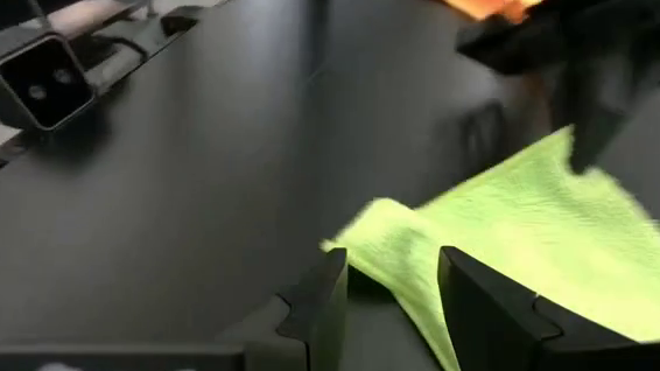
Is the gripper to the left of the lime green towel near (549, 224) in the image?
yes

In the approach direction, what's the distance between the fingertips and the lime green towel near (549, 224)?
about 3.2 in

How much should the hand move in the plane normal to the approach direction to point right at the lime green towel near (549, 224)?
3.5 in right, 1.0 in down

